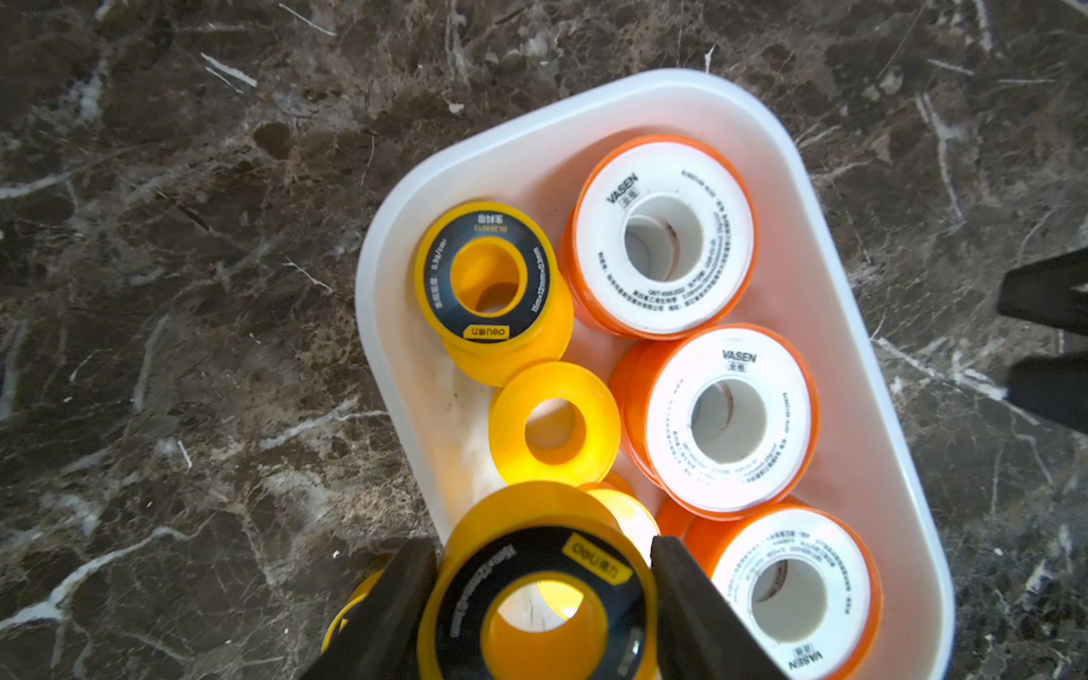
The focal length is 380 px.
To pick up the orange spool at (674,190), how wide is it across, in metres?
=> 0.07
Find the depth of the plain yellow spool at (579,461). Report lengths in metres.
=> 0.17
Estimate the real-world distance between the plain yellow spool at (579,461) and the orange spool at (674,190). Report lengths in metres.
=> 0.11
